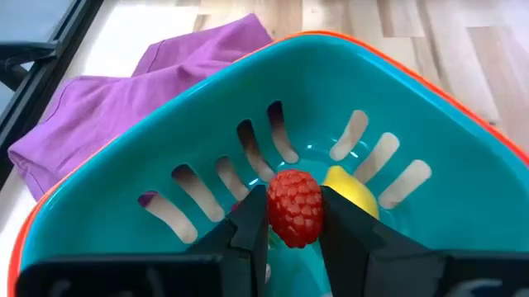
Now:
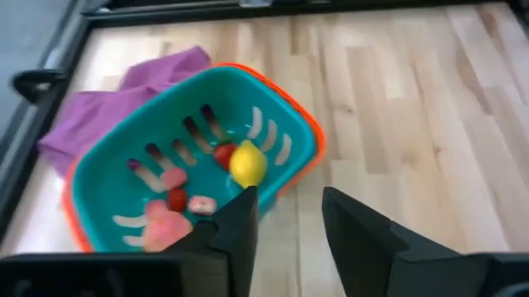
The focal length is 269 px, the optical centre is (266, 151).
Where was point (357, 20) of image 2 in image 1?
out of view
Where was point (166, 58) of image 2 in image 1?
[205, 31]
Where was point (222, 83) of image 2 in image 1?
[311, 65]
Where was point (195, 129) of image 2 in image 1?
[252, 141]
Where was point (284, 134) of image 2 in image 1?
[415, 160]
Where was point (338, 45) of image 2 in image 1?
[454, 24]
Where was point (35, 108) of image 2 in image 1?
[12, 97]
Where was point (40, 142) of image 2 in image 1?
[13, 148]
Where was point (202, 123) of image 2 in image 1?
[264, 132]
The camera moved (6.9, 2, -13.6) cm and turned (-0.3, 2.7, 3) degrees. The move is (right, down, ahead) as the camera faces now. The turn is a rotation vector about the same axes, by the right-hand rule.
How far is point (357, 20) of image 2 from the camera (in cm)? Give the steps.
In image 1: out of view, so can't triangulate
Depth by eye ~ 46.8 cm
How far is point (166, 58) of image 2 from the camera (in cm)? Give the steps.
In image 1: (205, 31)
Lens distortion: small
Without the rotation = (205, 31) rotated by (0.3, -2.7, -3) degrees = (185, 32)
Shift in y = 32 - 58 = -26 px
Pixels from centre = 32 - 151 = -119 px
Depth = (focal length * move down - pixels from centre * move ahead) / shift = (269 * 2 - (-119) * (-13.6)) / (-26) = (538 - 1618.4) / (-26) = -1080.4 / (-26) = 41.6 cm
